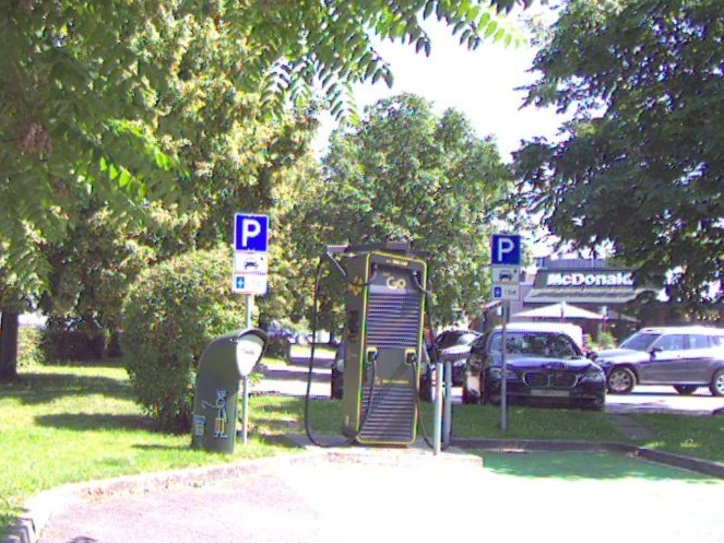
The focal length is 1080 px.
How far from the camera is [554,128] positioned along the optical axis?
64.5 ft

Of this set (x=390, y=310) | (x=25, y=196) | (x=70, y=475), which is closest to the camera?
(x=25, y=196)

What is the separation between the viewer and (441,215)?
34.6m

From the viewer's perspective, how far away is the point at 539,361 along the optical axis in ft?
58.6

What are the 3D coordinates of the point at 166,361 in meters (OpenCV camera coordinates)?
(-2.35, 1.03, 12.75)

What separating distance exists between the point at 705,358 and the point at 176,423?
66.4 feet

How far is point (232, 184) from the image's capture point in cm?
1761

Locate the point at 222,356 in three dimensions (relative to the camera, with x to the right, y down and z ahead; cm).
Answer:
(-150, 87, 1142)

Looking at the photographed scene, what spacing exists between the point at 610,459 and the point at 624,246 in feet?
10.6

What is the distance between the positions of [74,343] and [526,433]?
19.7 m

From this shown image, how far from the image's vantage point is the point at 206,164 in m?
16.4

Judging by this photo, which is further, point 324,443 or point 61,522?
point 324,443

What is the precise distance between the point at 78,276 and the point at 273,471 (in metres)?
6.57

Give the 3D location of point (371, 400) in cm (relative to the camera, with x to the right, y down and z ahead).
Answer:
(8, 148, 1305)

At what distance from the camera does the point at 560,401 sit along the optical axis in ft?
57.3

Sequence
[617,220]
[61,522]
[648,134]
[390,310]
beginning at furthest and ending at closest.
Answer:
[648,134], [617,220], [390,310], [61,522]

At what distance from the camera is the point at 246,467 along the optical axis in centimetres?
1104

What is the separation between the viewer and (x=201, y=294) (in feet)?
42.9

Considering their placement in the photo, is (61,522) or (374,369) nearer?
(61,522)

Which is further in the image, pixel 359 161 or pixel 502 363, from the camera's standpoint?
pixel 359 161

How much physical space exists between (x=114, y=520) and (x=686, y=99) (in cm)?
968

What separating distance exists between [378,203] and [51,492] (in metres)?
24.9

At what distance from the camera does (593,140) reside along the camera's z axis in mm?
17189
